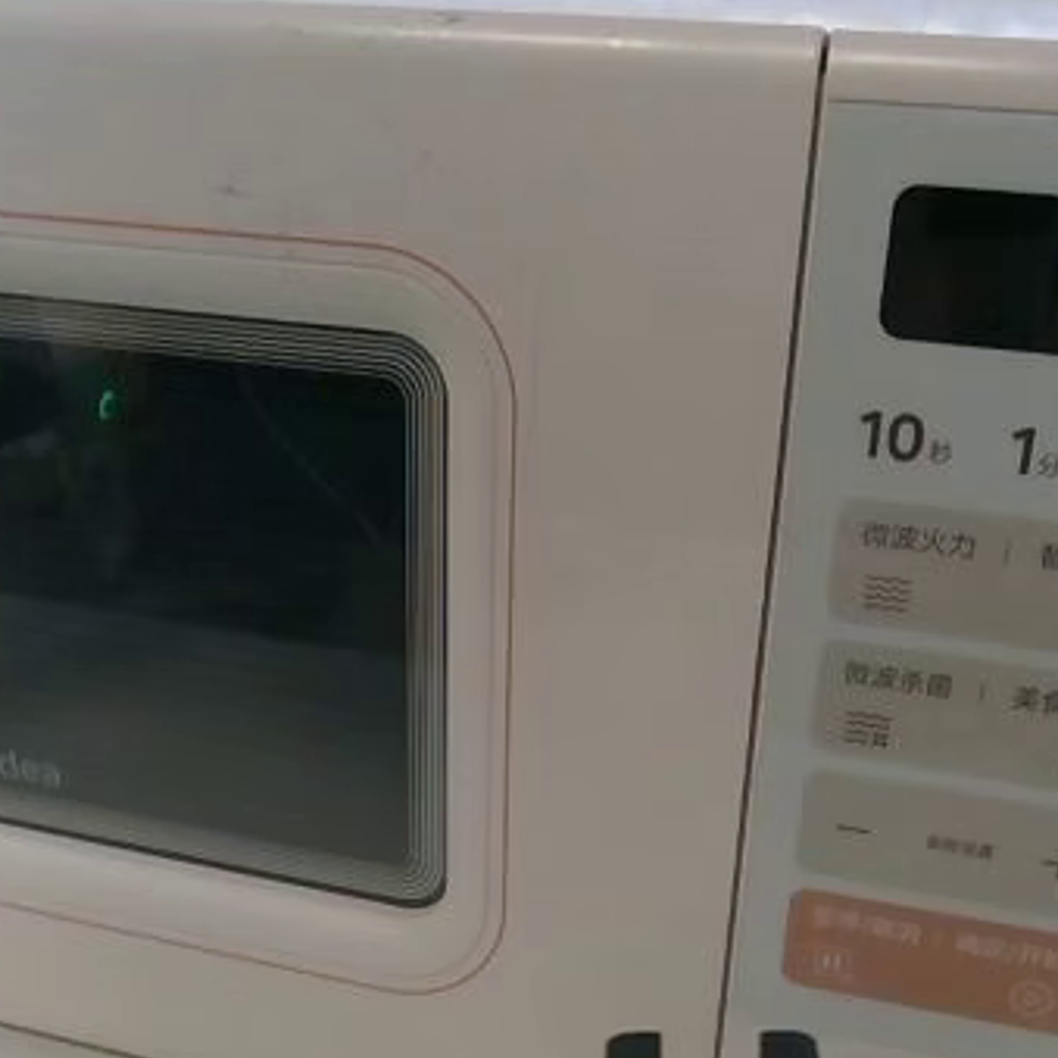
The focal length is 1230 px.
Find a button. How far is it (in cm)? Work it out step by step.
Pixel: (997, 578)
Opposite edges: (999, 640), (1016, 520)
Size in the image = √((1016 - 999)² + (640 - 520)²) = 121 px
Physical size ≈ 2.1 cm
Distance from the camera = focal length · physical size / size in the image = 1230 · 2.1 / 121 = 21.3 cm
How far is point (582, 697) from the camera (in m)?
0.24
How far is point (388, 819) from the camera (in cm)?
26.6
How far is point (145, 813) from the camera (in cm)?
28.4
